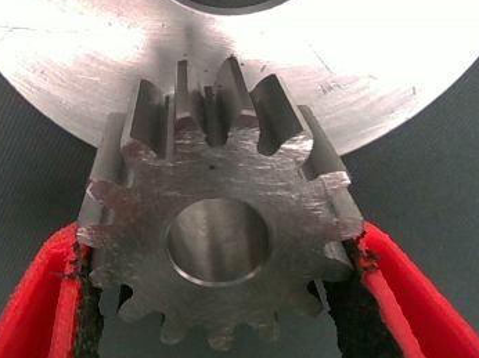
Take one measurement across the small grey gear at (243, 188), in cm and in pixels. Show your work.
True size: about 4.1 cm
Edge pixels: (92, 281), (326, 138)
Apparent size = sqrt((326 - 92)^2 + (281 - 138)^2) = 274 px
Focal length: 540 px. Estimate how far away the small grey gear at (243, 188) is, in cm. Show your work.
Distance from the camera = focal length * true size / apparent size = 540 * 4.1 / 274 = 8.1 cm
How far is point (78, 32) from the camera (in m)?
0.125
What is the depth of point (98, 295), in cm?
8.2
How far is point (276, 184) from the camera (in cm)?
7.4
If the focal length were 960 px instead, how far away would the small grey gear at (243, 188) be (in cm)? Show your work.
Distance from the camera = focal length * true size / apparent size = 960 * 4.1 / 274 = 14.4 cm
